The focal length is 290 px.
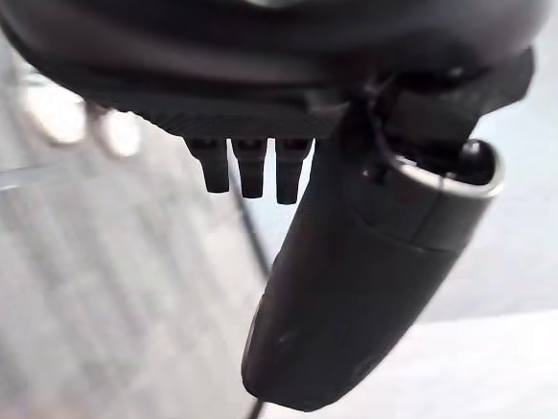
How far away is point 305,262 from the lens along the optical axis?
0.208ft

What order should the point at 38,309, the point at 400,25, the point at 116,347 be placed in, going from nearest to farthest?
the point at 400,25 → the point at 38,309 → the point at 116,347

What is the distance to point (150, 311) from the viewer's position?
30.79 inches

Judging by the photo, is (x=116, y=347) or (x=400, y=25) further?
(x=116, y=347)

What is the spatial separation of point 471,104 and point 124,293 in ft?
2.75

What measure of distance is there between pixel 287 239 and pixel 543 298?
4.848ft

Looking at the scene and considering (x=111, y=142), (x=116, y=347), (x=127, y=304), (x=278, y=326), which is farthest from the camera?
(x=111, y=142)

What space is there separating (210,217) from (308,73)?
116.3 centimetres

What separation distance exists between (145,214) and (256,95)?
2.963 feet

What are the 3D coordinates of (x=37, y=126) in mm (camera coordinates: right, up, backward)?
(-541, 186, -639)

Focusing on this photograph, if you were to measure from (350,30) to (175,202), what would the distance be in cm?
102.4

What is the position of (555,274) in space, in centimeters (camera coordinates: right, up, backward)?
(103.9, -24.6, -106.5)

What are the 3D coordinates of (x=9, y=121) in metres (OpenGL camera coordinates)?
(-0.561, 0.183, -0.589)

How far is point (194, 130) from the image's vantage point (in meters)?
0.06

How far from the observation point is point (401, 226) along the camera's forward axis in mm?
53

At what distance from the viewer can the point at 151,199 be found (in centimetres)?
89.5

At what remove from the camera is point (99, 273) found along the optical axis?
0.68 metres

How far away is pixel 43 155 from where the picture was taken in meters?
0.64

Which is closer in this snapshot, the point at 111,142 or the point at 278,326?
the point at 278,326

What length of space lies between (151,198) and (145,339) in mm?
416

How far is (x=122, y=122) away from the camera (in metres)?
0.87

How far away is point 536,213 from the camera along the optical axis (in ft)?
3.46

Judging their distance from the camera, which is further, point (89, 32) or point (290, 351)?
point (290, 351)
